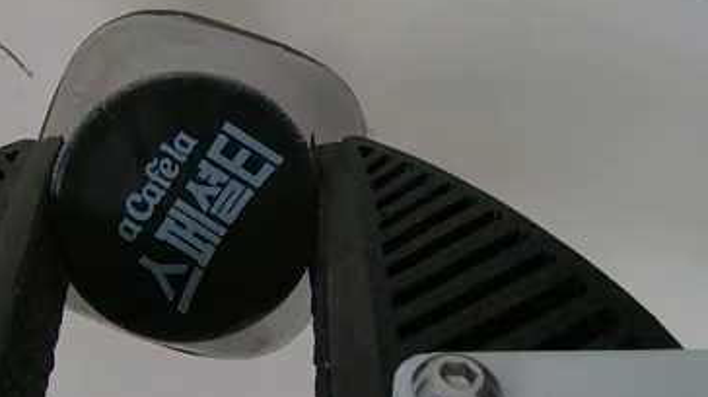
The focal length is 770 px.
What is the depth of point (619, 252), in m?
0.310
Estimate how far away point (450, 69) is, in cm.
31.2
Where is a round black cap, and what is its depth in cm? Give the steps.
Position in the image: (187, 180)
Endpoints: (185, 74), (185, 341)
Size in the image = 341 - 74 = 267 px
Real size ≈ 3.8 cm
Distance from the camera = focal length × real size / size in the image = 770 × 3.8 / 267 = 11.0 cm
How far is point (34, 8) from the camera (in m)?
0.303
